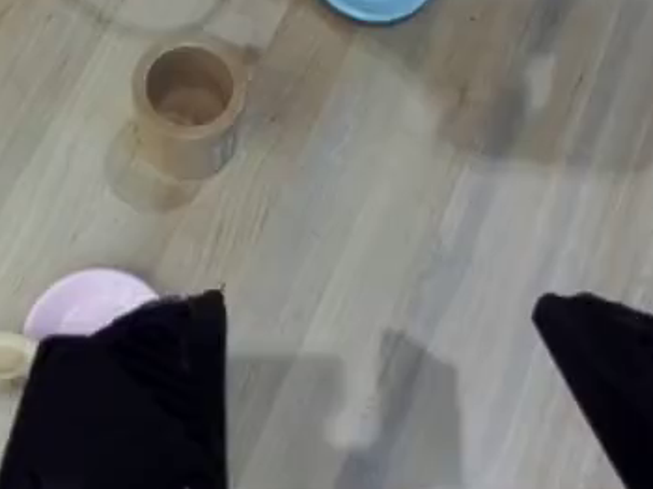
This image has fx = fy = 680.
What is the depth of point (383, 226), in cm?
39.0
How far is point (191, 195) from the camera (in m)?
0.386
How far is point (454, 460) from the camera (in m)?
0.363
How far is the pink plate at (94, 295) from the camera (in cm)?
34.8
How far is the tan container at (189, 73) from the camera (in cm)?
36.4
